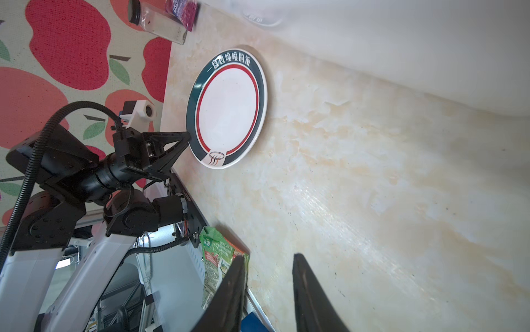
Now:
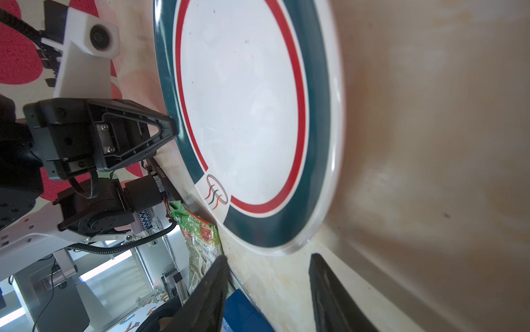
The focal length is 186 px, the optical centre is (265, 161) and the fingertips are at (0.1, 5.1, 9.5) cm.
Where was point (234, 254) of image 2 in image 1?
[261, 281]
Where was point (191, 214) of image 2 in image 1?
[223, 241]
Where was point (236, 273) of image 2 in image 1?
[255, 297]
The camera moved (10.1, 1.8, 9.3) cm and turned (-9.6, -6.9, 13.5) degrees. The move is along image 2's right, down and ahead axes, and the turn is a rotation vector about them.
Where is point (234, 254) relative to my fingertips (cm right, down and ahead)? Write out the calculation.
Same point in image 1: (261, 281)
Lens distortion: small
With the camera's turn undone = (261, 281) rotated by (9.6, 6.9, -13.5) degrees = (305, 238)
Shift in x = 305 - 234 = 71 px
Pixels from centre = 305 - 265 = 40 px
Depth = (focal length × move right - pixels from centre × move ahead) / shift = (186 × 10.1 - 40 × 9.3) / 71 = (1878.6 - 372) / 71 = 1506.6 / 71 = 21.2 cm
Right of the camera ≈ -3.6 cm
Down from the camera ≈ 9.9 cm
From the fingertips = (right, down, depth) - fingertips = (-3.6, 9.9, 21.2) - (0.1, 5.1, 9.5) = (-3.7, 4.8, 11.7) cm
Between the fingers? no
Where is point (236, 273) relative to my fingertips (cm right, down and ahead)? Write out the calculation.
Same point in image 1: (255, 297)
Lens distortion: small
With the camera's turn undone = (255, 297) rotated by (9.6, 6.9, -13.5) degrees = (303, 252)
Shift in x = 303 - 236 = 67 px
Pixels from centre = 303 - 265 = 38 px
Depth = (focal length × move right - pixels from centre × move ahead) / shift = (186 × 10.1 - 38 × 9.3) / 67 = (1878.6 - 353.4) / 67 = 1525.2 / 67 = 22.8 cm
Right of the camera ≈ -3.6 cm
Down from the camera ≈ 12.8 cm
From the fingertips = (right, down, depth) - fingertips = (-3.6, 12.8, 22.8) - (0.1, 5.1, 9.5) = (-3.7, 7.7, 13.3) cm
Between the fingers? no
